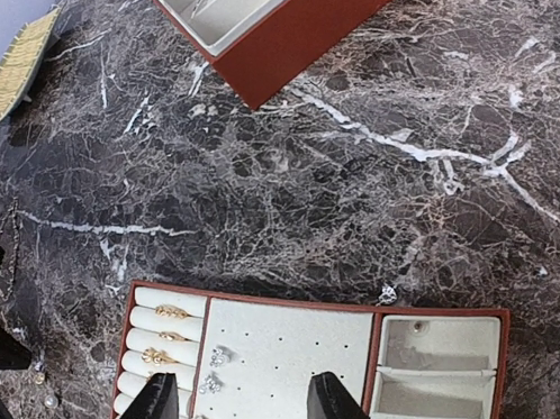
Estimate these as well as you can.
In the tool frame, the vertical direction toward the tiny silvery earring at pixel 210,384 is down.
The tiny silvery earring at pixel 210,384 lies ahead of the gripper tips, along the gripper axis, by 6.2 centimetres.
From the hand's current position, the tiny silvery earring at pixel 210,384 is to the left.
